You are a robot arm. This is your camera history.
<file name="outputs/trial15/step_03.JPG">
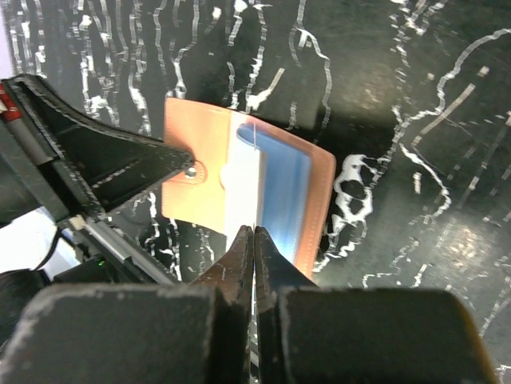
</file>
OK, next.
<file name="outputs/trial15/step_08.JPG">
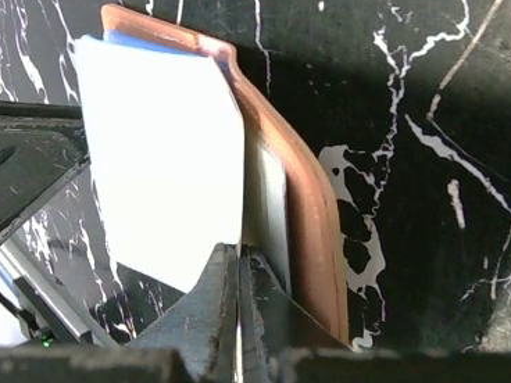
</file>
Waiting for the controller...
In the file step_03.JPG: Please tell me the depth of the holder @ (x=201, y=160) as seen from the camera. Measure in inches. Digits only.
9.7

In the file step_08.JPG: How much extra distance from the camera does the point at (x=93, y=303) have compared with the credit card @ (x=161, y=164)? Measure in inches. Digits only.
7.2

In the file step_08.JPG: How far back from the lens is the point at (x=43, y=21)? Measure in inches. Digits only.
10.0

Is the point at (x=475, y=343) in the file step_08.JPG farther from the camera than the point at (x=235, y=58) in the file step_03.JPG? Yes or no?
No.

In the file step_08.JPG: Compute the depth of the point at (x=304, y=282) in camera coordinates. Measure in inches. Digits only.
5.3

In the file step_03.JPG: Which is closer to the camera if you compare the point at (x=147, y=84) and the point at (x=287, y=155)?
point at (x=287, y=155)

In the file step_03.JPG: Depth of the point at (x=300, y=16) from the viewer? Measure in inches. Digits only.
6.9

